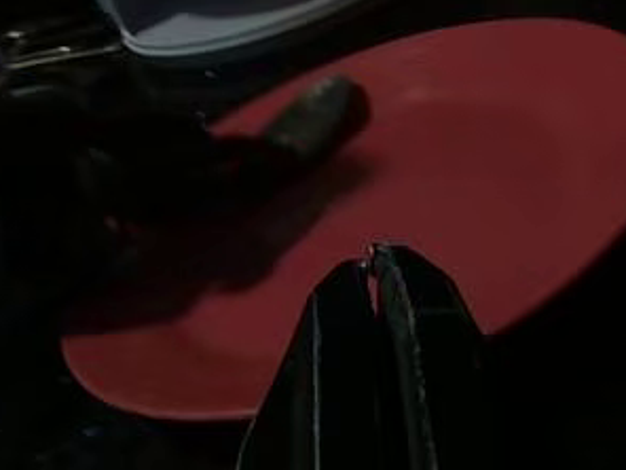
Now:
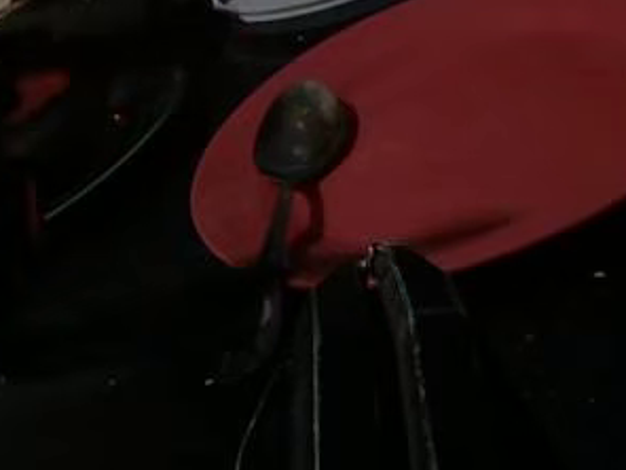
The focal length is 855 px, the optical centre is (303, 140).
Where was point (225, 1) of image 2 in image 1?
[136, 33]
